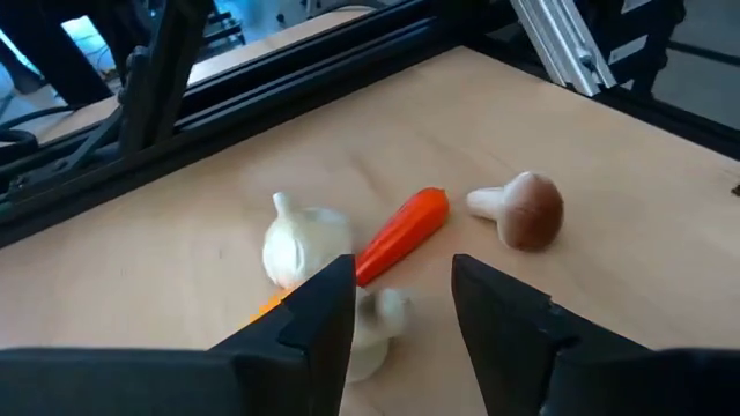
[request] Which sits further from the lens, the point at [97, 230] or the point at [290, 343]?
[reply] The point at [97, 230]
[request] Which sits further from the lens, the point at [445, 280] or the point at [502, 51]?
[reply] The point at [502, 51]
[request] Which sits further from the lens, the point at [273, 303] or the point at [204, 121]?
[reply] The point at [204, 121]
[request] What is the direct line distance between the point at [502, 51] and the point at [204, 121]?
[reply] 19.6 cm
